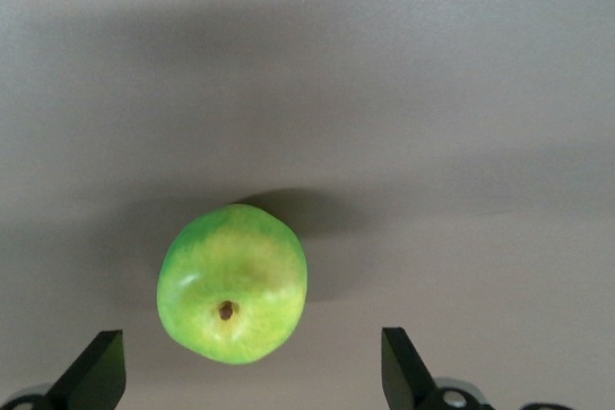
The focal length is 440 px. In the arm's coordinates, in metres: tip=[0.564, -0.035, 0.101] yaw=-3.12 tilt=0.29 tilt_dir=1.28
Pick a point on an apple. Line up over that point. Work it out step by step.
Apple: pixel (232, 278)
Where the gripper would land: (269, 254)
Error right in the picture ~ -0.017 m
Error up in the picture ~ -0.007 m
Picture right, in the arm's axes = (cos(yaw), sin(yaw)) = (cos(-3.12), sin(-3.12)) = (-1.000, -0.022)
Picture up, in the arm's axes = (-sin(yaw), cos(yaw)) = (0.022, -1.000)
Move = error right * picture right + error up * picture up = -0.017 * (-1.000, -0.022) + (-0.007) * (0.022, -1.000) = (0.017, 0.007) m
New position = tip + move = (0.564, -0.035) + (0.017, 0.007) = (0.581, -0.028) m
Distance to move = sqrt(0.017**2 + 0.007**2) = 0.018 m
Lined up to begin with (within 0.02 m)? 0.018 < 0.02, so yes
